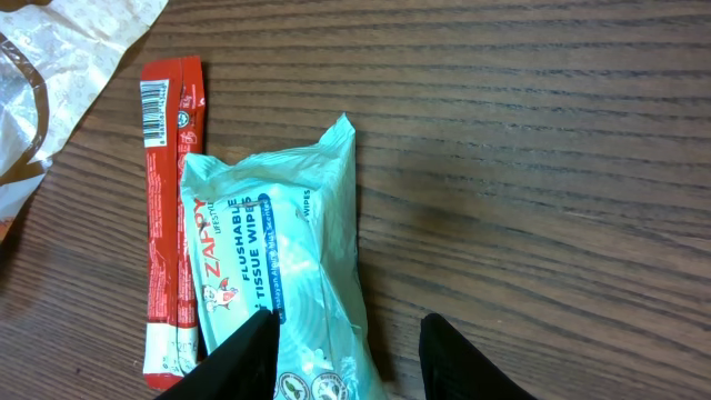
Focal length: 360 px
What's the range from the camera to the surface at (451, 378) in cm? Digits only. 6.7
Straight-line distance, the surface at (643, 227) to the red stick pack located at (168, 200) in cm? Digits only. 19.6
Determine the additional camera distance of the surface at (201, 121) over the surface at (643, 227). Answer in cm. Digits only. 3.6
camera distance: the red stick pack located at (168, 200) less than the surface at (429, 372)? Nope
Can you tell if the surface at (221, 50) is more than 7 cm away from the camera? Yep
